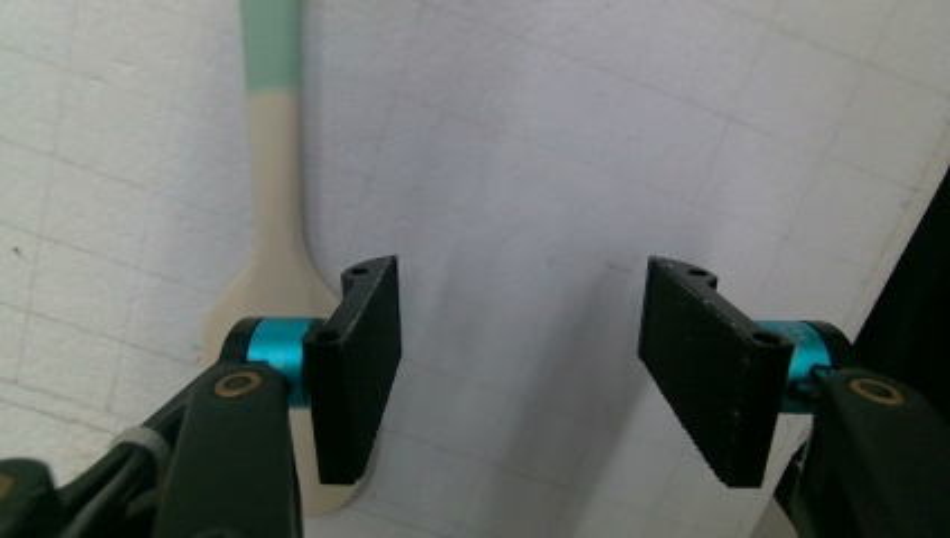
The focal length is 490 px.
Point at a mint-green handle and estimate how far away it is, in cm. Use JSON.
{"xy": [258, 28], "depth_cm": 10.4}
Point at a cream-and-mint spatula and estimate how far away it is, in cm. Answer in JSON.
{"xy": [278, 288], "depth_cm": 11.5}
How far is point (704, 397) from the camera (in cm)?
7.7
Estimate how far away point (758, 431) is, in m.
0.069
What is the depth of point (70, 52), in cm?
10.7
